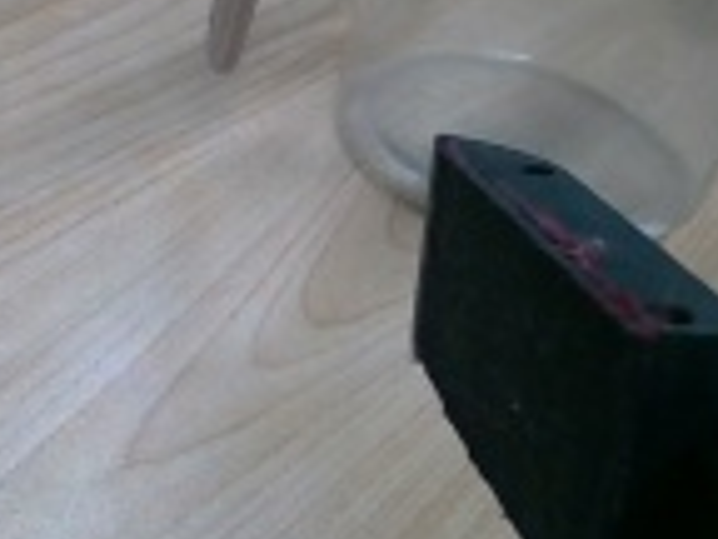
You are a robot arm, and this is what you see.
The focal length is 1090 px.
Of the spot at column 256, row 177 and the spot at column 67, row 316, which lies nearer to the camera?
The spot at column 67, row 316

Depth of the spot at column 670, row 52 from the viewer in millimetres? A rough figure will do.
204 millimetres

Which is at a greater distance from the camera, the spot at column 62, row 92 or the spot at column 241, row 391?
The spot at column 62, row 92

